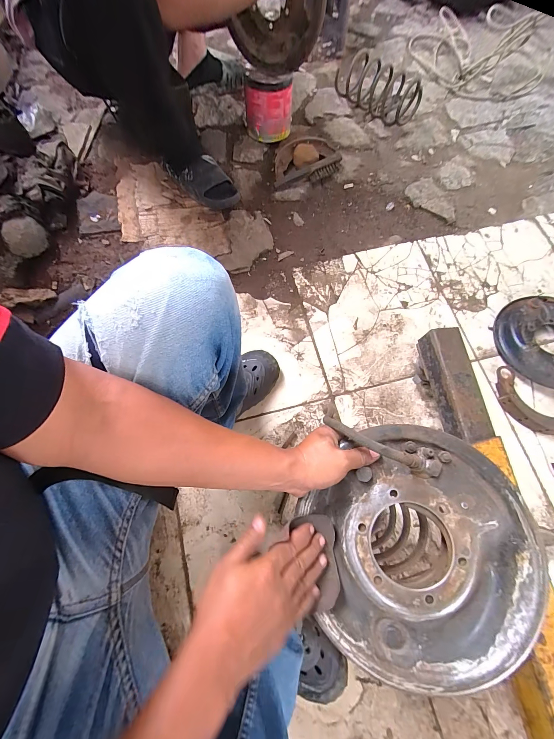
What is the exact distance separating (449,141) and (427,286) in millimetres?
565

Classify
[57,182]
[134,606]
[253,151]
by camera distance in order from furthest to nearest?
1. [253,151]
2. [57,182]
3. [134,606]

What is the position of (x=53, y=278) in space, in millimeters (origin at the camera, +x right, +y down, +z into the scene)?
(-595, -242, 759)

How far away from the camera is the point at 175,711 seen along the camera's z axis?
8.10 inches

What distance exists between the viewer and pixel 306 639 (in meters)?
0.499

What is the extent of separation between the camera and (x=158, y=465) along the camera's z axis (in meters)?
0.263

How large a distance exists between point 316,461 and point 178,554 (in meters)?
0.455

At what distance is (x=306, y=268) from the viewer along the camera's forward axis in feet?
2.731

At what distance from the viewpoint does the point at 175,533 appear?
1.981 feet

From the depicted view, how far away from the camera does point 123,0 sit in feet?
1.534

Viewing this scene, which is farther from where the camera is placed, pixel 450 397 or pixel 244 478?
pixel 450 397

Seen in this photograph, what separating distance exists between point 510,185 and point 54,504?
133.2cm

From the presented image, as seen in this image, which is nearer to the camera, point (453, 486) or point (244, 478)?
point (244, 478)

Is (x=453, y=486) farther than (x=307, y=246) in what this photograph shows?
No

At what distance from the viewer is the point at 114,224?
80.3cm

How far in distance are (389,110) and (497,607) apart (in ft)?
4.381

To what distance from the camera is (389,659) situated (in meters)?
0.311

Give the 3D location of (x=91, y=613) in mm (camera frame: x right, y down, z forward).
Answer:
(-176, 232, 271)

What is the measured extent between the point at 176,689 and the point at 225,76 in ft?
4.764

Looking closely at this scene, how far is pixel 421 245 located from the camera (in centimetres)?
84.6

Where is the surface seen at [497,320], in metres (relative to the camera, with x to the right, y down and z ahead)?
(0.592, -0.131, 0.763)

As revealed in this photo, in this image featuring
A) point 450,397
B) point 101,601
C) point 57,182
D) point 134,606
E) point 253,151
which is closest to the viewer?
point 101,601

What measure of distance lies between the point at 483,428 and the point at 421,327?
330mm
